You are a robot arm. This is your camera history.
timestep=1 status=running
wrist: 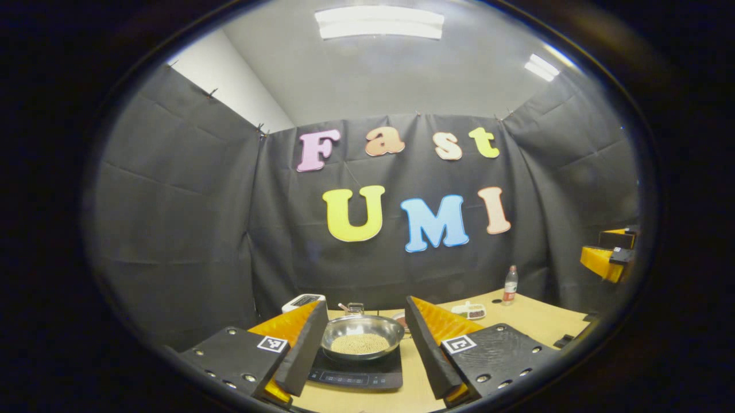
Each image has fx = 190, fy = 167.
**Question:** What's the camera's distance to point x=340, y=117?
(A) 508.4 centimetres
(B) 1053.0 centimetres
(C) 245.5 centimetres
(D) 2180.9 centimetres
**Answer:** C

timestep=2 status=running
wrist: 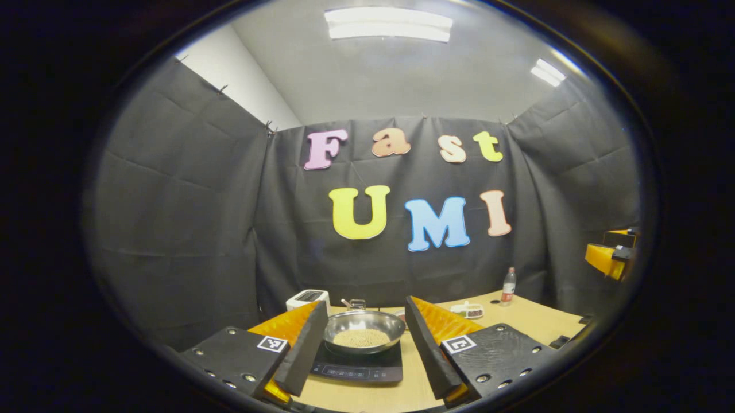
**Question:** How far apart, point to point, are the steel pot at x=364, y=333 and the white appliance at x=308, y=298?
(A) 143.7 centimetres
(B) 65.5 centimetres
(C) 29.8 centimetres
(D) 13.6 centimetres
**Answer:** C

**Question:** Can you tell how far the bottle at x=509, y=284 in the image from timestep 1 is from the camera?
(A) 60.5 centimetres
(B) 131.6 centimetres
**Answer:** A

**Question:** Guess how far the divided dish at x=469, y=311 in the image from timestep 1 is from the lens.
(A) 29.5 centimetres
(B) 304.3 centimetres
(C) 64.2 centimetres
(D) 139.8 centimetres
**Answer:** C

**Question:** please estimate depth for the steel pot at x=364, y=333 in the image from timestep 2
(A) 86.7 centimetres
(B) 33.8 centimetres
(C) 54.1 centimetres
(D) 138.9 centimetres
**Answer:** C

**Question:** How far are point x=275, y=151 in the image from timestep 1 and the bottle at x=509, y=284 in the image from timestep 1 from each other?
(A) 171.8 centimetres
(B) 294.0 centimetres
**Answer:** A

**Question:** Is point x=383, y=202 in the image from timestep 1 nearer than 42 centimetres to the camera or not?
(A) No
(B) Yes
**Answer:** A

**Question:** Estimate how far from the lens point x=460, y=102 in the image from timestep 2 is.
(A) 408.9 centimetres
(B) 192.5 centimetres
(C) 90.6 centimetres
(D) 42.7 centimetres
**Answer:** B

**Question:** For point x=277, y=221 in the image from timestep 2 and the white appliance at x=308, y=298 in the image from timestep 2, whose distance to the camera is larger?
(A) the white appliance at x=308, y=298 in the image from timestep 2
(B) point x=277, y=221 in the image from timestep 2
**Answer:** B

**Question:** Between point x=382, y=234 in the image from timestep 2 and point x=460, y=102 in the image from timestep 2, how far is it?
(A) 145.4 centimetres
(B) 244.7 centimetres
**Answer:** B

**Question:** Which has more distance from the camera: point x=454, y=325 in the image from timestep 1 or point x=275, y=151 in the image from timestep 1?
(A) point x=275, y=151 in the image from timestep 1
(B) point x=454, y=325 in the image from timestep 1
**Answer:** A

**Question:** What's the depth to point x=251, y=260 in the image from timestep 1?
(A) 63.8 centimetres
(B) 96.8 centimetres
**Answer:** B

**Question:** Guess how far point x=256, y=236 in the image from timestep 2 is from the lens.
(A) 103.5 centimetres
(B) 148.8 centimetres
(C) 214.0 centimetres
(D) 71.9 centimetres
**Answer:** A

